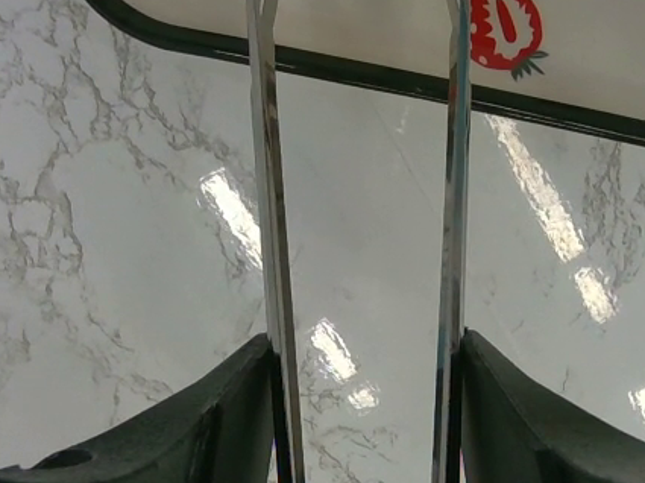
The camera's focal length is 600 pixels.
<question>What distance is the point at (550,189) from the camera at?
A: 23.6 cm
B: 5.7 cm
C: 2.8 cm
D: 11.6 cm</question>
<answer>A</answer>
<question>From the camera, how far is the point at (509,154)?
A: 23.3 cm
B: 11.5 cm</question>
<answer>A</answer>
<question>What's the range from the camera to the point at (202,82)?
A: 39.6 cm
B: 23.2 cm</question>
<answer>B</answer>
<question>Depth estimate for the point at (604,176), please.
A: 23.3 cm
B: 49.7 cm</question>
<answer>A</answer>
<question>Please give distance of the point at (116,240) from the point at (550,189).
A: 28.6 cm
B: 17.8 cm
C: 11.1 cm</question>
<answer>B</answer>
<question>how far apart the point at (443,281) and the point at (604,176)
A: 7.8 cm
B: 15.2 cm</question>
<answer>A</answer>
